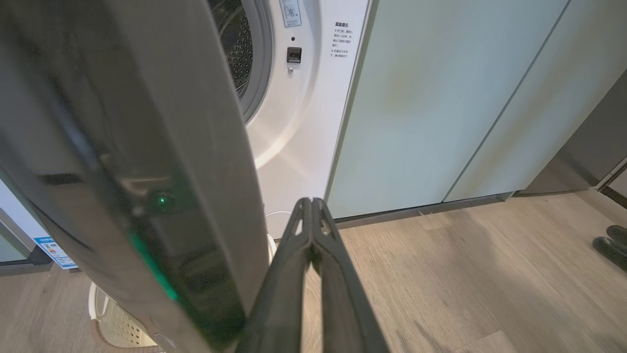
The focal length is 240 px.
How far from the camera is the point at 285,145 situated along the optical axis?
0.461 meters

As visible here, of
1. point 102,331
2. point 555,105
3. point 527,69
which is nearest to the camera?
point 102,331

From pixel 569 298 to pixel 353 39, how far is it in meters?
0.957

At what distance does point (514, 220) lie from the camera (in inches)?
35.37

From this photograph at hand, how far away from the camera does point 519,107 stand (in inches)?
23.00

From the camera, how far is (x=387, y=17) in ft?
1.166

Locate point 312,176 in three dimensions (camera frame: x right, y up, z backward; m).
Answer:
(0.000, -0.012, -0.535)

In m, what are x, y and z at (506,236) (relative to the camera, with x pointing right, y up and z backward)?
(0.686, -0.230, -0.827)

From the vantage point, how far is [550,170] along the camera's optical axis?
94.3 cm

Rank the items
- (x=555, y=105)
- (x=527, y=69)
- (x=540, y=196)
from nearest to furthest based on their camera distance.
(x=527, y=69), (x=555, y=105), (x=540, y=196)

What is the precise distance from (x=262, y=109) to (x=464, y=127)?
18.83 inches

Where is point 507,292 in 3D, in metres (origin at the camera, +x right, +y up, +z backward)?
(0.551, -0.344, -0.654)

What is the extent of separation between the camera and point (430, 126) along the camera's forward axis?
1.756 feet

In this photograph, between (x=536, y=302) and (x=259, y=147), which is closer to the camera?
(x=259, y=147)

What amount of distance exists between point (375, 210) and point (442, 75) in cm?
39.2

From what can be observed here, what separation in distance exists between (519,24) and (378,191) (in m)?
0.447

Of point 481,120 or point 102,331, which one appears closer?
point 102,331

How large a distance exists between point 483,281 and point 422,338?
28.3 centimetres

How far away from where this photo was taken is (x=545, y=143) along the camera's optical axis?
0.733m

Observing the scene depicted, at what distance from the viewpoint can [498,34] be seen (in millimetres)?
428

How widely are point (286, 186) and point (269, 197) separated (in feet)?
0.162

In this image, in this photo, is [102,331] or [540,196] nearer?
[102,331]

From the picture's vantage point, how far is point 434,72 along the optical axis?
0.444 meters
